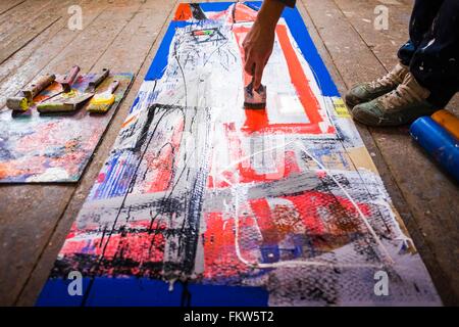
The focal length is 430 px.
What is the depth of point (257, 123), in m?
1.077
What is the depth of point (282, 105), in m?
1.141
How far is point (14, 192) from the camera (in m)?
0.912
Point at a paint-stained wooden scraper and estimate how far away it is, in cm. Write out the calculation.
Location: (72, 97)
Edge pixels: (41, 112), (109, 72)
Size in pixels = sqrt((109 - 41)^2 + (112 - 72)^2) = 79 px
True size ≈ 21.0 cm
Distance = focal length * true size / size in pixels = 430 * 21.0 / 79 = 114.3 cm
